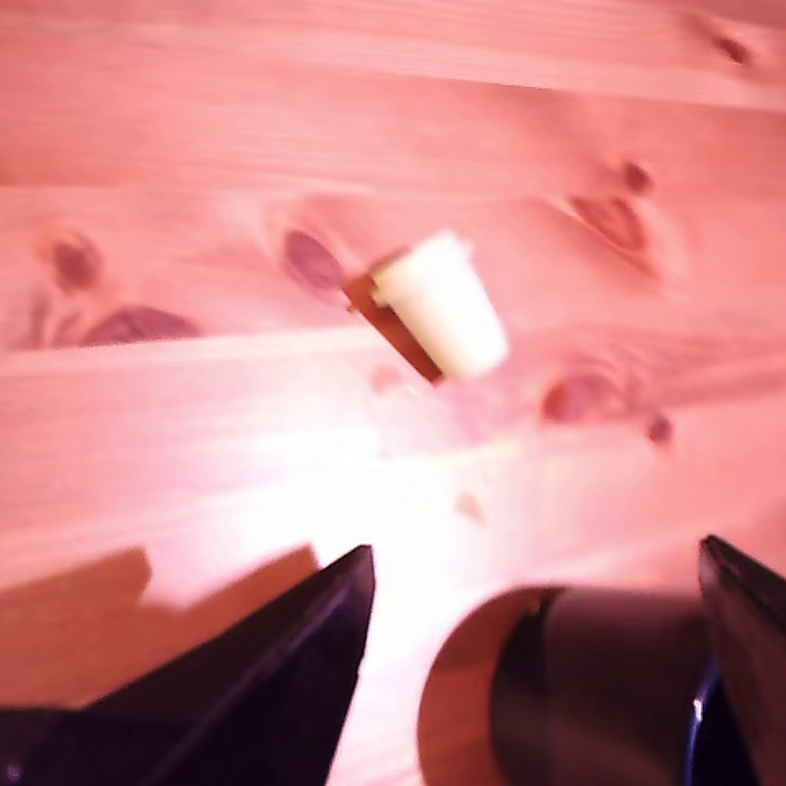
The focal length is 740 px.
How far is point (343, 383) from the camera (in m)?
0.240
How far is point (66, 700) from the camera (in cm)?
19.0
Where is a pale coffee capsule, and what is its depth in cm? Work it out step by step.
Location: (441, 302)
Edges: (411, 251), (473, 375)
Apparent size = sqrt((473 - 411)^2 + (375 - 251)^2) = 139 px
Actual size ≈ 4.5 cm
Distance from the camera = focal length * actual size / apparent size = 740 * 4.5 / 139 = 24.0 cm
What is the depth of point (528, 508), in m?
0.265
